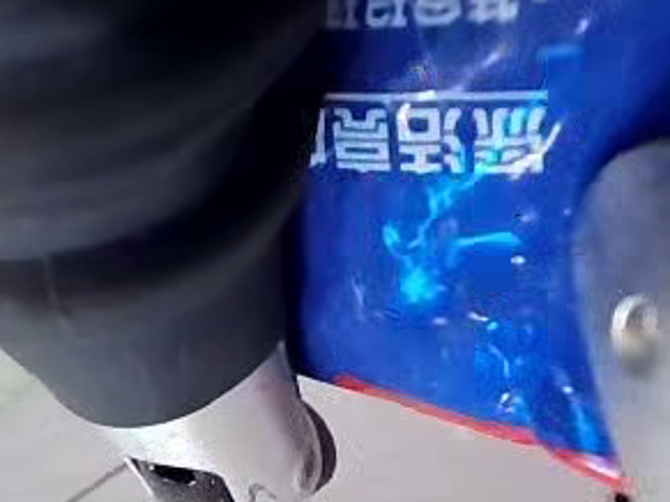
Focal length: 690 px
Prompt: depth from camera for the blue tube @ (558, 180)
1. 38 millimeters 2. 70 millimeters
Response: 2.

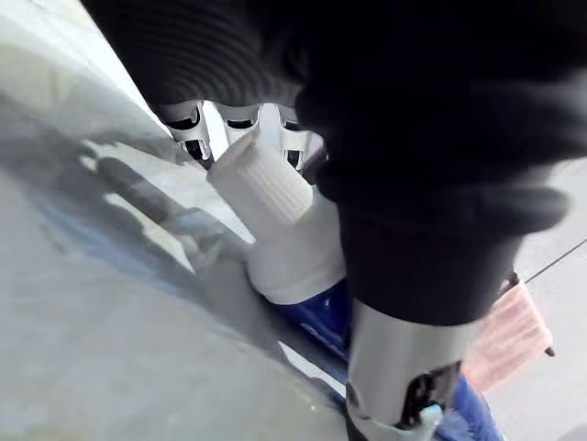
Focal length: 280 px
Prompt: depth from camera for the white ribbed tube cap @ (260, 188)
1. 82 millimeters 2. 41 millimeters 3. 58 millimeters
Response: 1.

